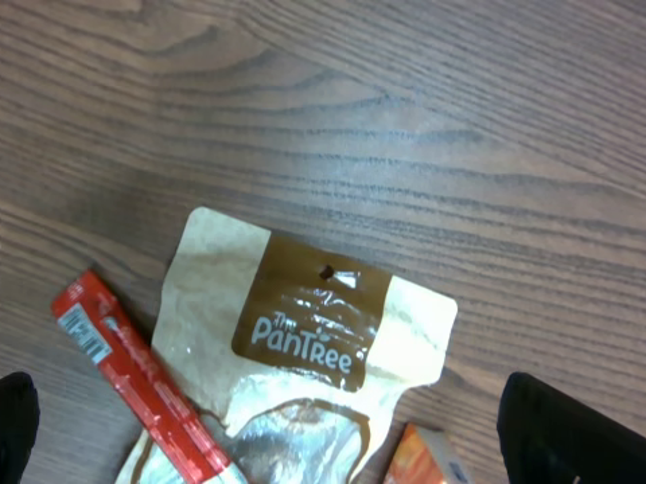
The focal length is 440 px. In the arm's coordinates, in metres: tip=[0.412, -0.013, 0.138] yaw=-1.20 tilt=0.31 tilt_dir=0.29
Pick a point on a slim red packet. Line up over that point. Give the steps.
Slim red packet: pixel (90, 315)
Spot straight below the gripper: (252, 272)
Offset right in the picture ≈ -0.085 m
Offset up in the picture ≈ -0.025 m
Picture right, in the arm's axes = (cos(yaw), sin(yaw)) = (cos(-1.20), sin(-1.20)) = (0.362, -0.932)
Picture up, in the arm's axes = (-sin(yaw), cos(yaw)) = (0.932, 0.362)
Move = offset right · picture right + offset up · picture up = -0.085 · (0.362, -0.932) + (-0.025) · (0.932, 0.362) = (-0.054, 0.070) m
Goal = tip + move = (0.412, -0.013) + (-0.054, 0.070) = (0.358, 0.057) m
Length of the move = √((-0.054)² + 0.070²) = 0.088 m
Lined up before the move (within 0.02 m)? 0.088 ≥ 0.02, so no
